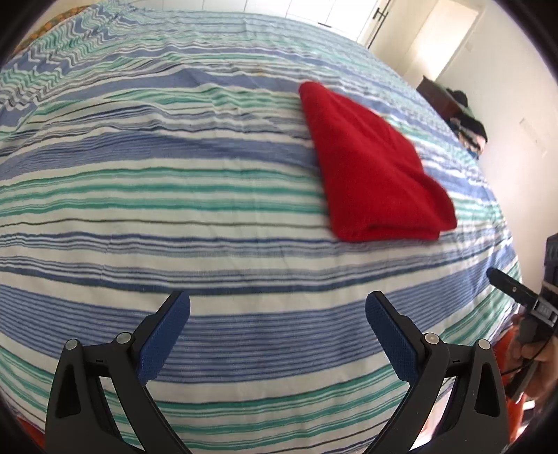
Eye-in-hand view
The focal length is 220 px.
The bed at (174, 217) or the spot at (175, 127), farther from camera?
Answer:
spot at (175, 127)
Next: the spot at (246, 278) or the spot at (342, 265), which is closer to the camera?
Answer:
spot at (246, 278)
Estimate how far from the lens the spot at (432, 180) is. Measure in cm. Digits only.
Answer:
23.2
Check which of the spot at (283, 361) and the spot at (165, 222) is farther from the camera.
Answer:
spot at (165, 222)
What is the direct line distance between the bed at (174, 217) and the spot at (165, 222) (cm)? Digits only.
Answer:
0.9
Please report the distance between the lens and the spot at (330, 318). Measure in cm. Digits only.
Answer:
16.7
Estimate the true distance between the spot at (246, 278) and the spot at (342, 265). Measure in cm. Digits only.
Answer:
9.0
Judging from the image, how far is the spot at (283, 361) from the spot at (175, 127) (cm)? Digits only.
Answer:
27.7
